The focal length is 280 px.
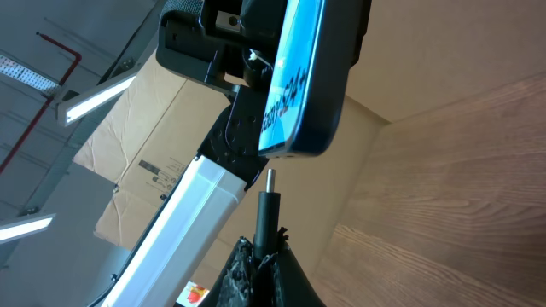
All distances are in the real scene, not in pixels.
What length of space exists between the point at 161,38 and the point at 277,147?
0.22 meters

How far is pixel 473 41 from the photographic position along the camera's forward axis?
0.51m

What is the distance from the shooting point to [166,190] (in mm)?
881

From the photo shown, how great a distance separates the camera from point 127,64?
11.125 ft

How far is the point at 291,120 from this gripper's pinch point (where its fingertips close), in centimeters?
5.7

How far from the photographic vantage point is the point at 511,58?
49.8cm

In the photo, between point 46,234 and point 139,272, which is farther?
point 46,234

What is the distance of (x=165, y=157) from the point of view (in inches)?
34.97

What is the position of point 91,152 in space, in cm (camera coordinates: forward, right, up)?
(87.2, -56.6, 0.0)

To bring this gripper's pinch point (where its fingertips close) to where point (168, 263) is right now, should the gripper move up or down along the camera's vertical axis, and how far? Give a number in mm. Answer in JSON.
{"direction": "down", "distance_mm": 66}

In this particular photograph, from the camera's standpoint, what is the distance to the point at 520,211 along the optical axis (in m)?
0.41

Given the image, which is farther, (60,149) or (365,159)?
(60,149)

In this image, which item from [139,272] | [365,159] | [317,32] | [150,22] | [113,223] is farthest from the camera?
[150,22]

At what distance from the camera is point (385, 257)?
24.66 inches

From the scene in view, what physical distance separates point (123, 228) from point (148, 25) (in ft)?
11.10

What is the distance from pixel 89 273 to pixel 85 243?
1.106 feet

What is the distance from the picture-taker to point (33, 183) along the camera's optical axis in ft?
10.09

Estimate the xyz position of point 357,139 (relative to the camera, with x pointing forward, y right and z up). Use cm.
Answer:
(99.7, 31.1, 4.7)

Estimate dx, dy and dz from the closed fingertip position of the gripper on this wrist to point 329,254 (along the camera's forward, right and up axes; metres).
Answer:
(0.787, 0.189, -0.291)

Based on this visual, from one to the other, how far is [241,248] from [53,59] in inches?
153.27

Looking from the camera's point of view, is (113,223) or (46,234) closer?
(113,223)

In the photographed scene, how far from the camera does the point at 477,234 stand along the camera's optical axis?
1.472ft

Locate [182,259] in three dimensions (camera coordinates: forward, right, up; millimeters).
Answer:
(251, -80, -98)

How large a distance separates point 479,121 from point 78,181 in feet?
12.45

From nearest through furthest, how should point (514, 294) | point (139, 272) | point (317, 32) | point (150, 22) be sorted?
1. point (317, 32)
2. point (139, 272)
3. point (514, 294)
4. point (150, 22)

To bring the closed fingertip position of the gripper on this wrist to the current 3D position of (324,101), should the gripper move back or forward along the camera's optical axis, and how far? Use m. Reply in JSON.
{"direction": "back", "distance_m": 0.046}

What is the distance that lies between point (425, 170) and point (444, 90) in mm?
198
